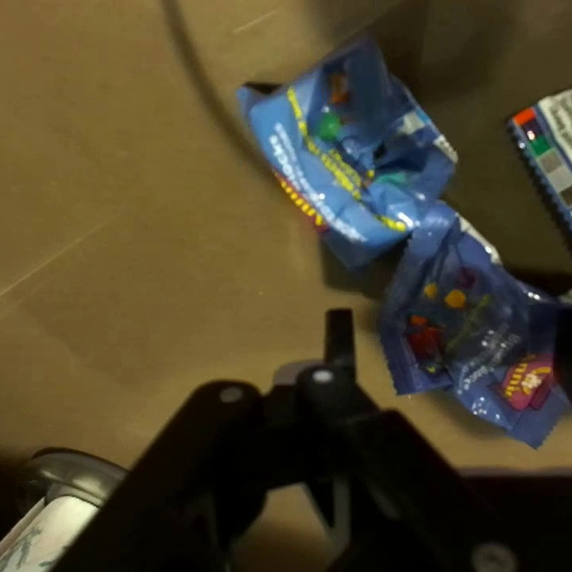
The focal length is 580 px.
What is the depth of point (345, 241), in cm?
18.1
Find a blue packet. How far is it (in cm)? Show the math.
Pixel: (354, 145)
Opposite edges: (300, 77), (412, 229)
Apparent size = sqrt((412 - 300)**2 + (229 - 77)**2) = 189 px
Actual size ~ 5.3 cm
Depth = focal length * actual size / apparent size = 580 * 5.3 / 189 = 16.3 cm
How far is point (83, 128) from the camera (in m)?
0.22
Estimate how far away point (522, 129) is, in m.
0.15
